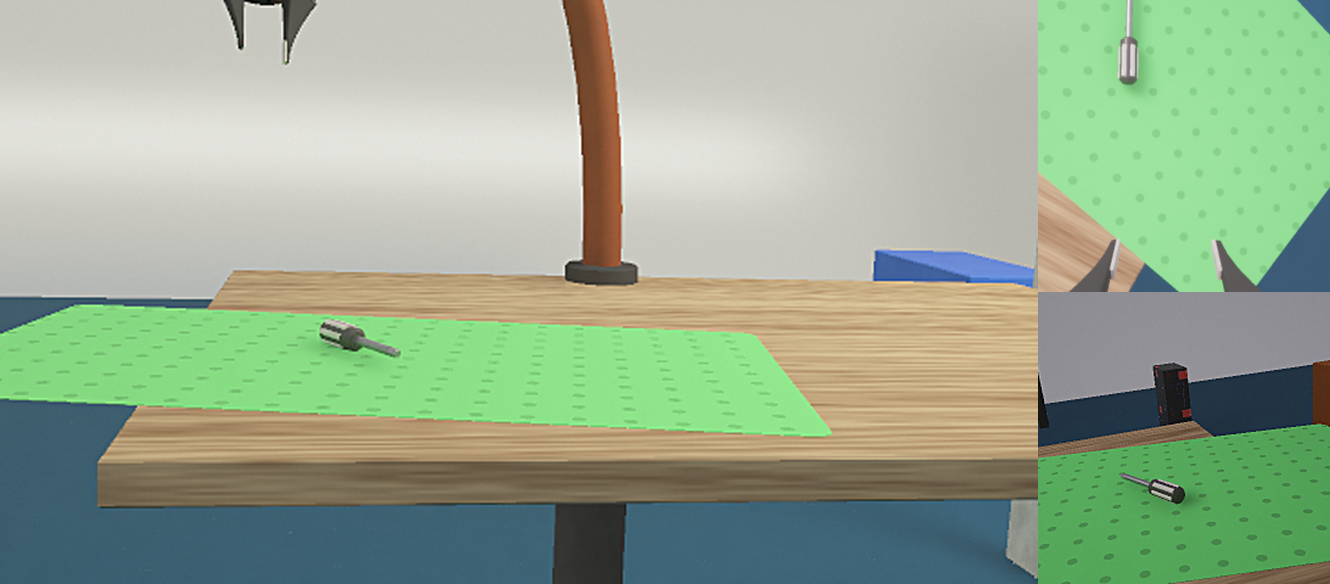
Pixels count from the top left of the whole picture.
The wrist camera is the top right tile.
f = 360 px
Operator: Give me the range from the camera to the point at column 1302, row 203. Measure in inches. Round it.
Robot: Approximately 18 in.
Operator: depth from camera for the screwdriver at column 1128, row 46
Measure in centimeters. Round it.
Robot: Approximately 41 cm.
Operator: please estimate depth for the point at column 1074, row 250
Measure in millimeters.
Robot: Approximately 380 mm.
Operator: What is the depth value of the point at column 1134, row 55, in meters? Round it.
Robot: Approximately 0.41 m.
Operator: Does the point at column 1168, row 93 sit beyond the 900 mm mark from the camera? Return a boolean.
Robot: False
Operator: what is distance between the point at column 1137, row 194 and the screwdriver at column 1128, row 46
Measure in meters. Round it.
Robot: Approximately 0.16 m.
